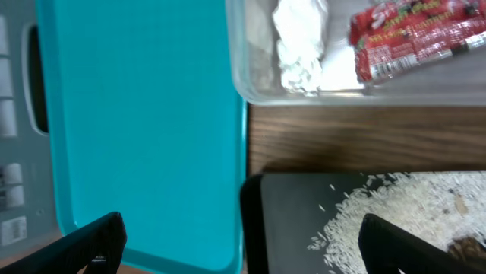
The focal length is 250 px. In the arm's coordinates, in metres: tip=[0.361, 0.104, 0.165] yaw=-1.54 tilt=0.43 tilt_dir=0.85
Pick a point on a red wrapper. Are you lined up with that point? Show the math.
Red wrapper: at (408, 33)
Spot straight below the gripper: (293, 148)
Gap right in the image ≈ 0.088 m
Gap up in the image ≈ 0.102 m
Image right, in the arm's axes = (cos(yaw), sin(yaw)) = (cos(-1.54), sin(-1.54)) = (0.031, -1.000)
Image up, in the arm's axes = (-sin(yaw), cos(yaw)) = (1.000, 0.031)
Move = gap right × image right + gap up × image up = 0.088 × (0.031, -1.000) + 0.102 × (1.000, 0.031) = (0.105, -0.085) m
Target = tip + move = (0.361, 0.104) + (0.105, -0.085) = (0.466, 0.019) m
Distance to move = √(0.105² + (-0.085)²) = 0.135 m
Lined up (within 0.02 m)? 0.135 ≥ 0.02, so no
